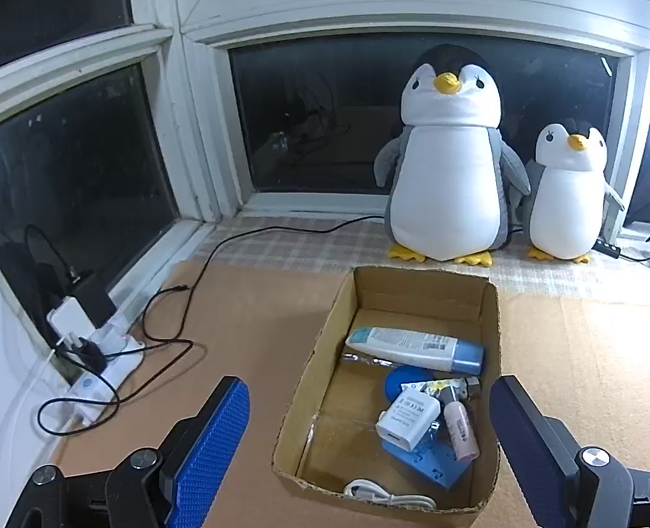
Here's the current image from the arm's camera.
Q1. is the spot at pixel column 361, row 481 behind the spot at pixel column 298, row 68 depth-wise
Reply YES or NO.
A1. NO

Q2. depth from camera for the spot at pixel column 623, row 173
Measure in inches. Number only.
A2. 17.7

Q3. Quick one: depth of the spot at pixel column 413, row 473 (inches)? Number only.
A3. 11.4

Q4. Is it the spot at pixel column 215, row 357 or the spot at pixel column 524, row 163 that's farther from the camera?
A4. spot at pixel column 524, row 163

